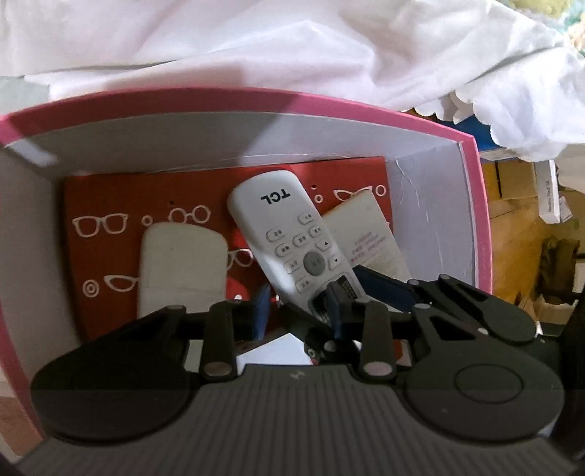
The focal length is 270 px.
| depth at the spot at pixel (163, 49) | 13 cm |
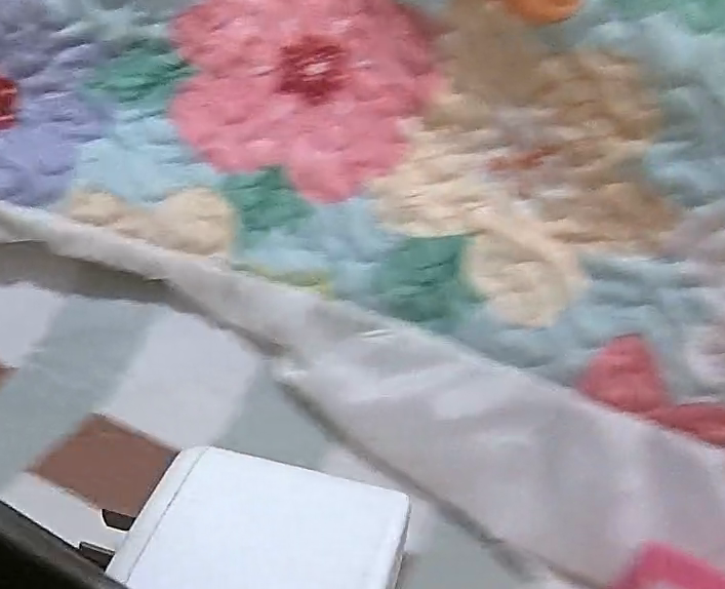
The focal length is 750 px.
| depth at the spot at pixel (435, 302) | 42 cm |
